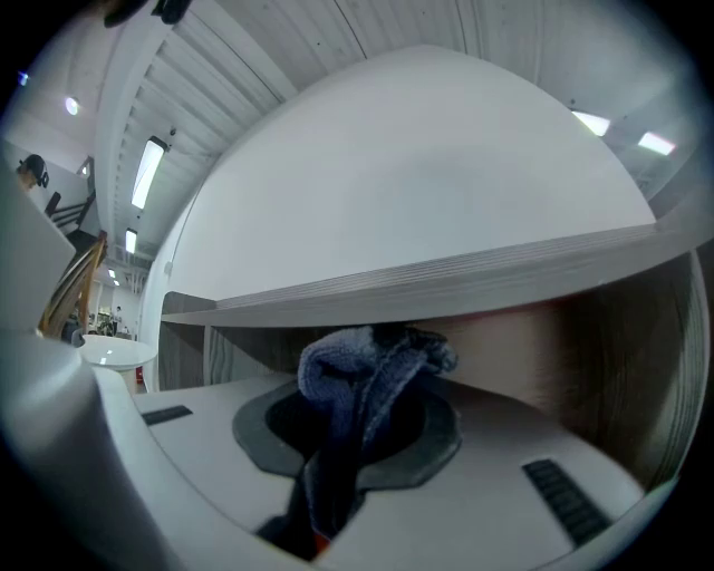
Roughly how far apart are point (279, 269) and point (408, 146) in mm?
318

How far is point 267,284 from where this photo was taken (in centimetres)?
29.3

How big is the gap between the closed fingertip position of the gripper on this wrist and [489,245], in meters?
0.190

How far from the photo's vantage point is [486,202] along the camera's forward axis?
169 millimetres

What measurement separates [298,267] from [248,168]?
2.083ft

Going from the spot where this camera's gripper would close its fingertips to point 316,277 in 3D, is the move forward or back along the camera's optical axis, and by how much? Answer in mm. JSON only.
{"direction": "forward", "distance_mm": 141}

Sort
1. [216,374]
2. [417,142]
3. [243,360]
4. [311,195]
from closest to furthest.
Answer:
[216,374] < [243,360] < [417,142] < [311,195]

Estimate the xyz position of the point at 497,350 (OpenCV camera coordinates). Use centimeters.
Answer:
(13.9, 6.8, 13.0)

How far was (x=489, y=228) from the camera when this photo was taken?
16.2 cm

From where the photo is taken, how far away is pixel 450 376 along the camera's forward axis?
14.3cm

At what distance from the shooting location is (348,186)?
270 millimetres

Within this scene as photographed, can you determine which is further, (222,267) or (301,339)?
(222,267)

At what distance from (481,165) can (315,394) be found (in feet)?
1.042

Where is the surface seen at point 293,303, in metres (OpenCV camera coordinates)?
(-0.025, 0.009, 0.067)

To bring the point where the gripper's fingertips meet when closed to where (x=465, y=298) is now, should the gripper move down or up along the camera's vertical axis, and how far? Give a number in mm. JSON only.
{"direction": "up", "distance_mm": 48}

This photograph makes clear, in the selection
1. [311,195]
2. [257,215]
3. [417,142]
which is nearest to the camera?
[417,142]

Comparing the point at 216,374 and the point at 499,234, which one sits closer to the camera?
the point at 216,374

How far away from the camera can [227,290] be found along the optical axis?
1.182 feet

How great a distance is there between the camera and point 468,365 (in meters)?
0.139

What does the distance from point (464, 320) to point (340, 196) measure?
258mm

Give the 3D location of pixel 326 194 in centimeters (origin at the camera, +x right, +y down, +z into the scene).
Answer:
(-5.3, -16.0, 28.8)

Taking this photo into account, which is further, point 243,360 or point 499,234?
point 499,234

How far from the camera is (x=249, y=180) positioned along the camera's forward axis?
499 mm

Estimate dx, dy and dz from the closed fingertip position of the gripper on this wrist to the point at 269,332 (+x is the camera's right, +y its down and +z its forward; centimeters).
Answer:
(-7.4, -0.4, 3.9)

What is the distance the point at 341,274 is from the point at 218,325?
15.9 centimetres

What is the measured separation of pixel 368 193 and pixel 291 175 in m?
0.250

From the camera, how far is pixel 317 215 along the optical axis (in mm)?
282
